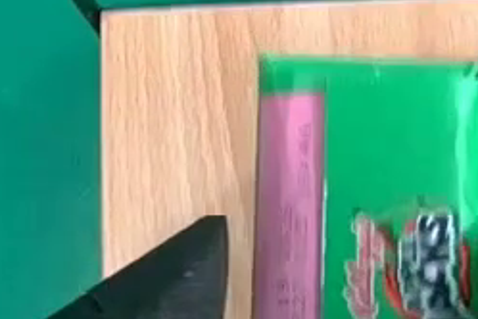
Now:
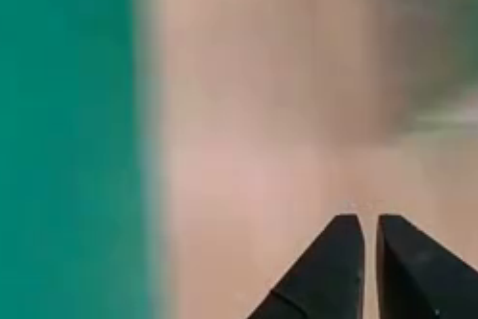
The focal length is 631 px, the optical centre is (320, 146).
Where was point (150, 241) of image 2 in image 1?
out of view
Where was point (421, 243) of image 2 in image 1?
on the gripper
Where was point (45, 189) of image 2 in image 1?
out of view
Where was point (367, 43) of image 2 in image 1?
hidden
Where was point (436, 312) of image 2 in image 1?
on the gripper
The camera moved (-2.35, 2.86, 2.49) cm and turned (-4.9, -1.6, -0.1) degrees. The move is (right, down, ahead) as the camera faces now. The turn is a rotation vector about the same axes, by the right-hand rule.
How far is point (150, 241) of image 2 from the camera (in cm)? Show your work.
Same point in image 1: out of view, so can't triangulate
Depth by eye ≈ 23.4 cm
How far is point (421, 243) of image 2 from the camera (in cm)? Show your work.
Same point in image 1: it moves with the camera, so can't triangulate
Depth by eye ≈ 9.4 cm
